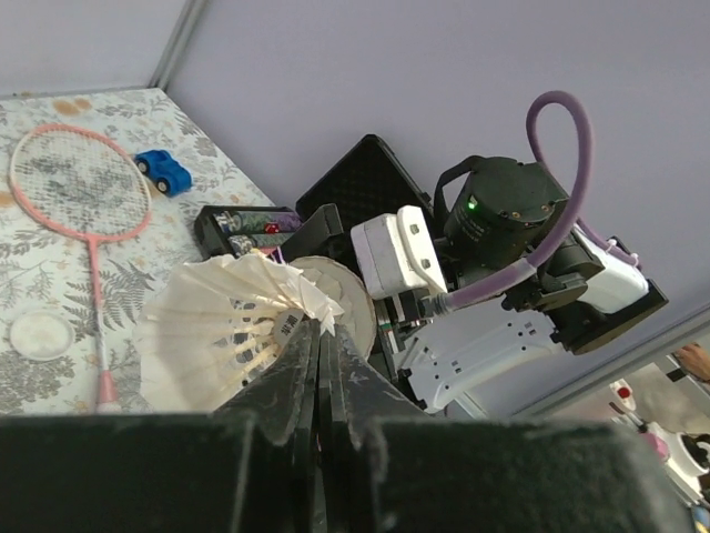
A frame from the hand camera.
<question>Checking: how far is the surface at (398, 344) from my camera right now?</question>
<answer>About 306 mm</answer>
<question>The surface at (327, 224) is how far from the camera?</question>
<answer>About 307 mm</answer>
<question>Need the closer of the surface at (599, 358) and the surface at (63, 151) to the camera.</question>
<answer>The surface at (63, 151)</answer>
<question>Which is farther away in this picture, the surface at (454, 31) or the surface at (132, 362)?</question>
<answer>The surface at (454, 31)</answer>
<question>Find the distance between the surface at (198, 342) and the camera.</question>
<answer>About 153 mm</answer>
